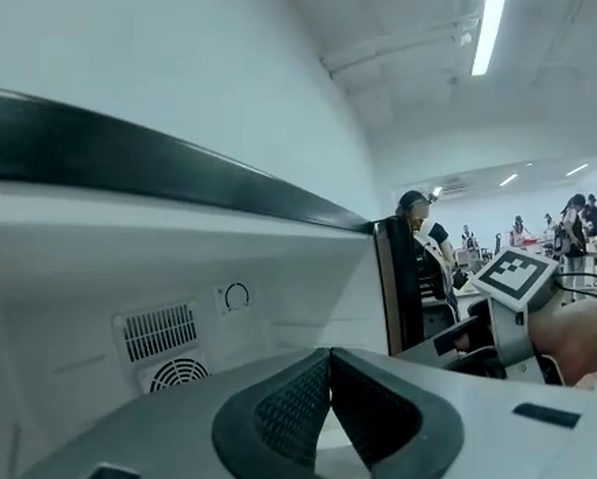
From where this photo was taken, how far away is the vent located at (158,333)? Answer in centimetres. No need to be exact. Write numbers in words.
Twenty centimetres.
